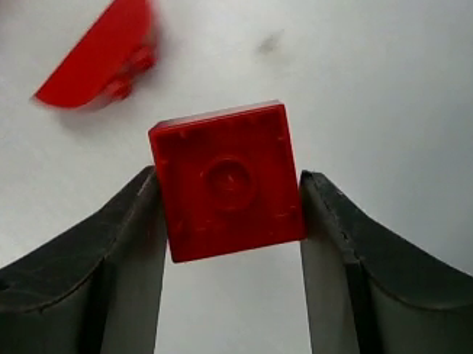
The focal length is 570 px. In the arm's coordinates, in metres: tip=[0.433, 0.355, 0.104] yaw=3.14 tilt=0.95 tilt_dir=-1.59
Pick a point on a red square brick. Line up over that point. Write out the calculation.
Red square brick: pixel (227, 179)
Spot straight below the gripper: (233, 182)
Error right in the picture ≈ -0.001 m
Error up in the picture ≈ 0.001 m
Picture right, in the arm's axes = (cos(yaw), sin(yaw)) = (cos(3.14), sin(3.14)) = (-1.000, 0.002)
Picture up, in the arm's axes = (-sin(yaw), cos(yaw)) = (-0.002, -1.000)
Move = error right × picture right + error up × picture up = -0.001 × (-1.000, 0.002) + 0.001 × (-0.002, -1.000) = (0.001, -0.001) m
New position = tip + move = (0.433, 0.355) + (0.001, -0.001) = (0.434, 0.354) m
Distance to move = √(0.001² + (-0.001)²) = 0.001 m
Lined up before moving (within 0.02 m)? 0.001 < 0.02, so yes
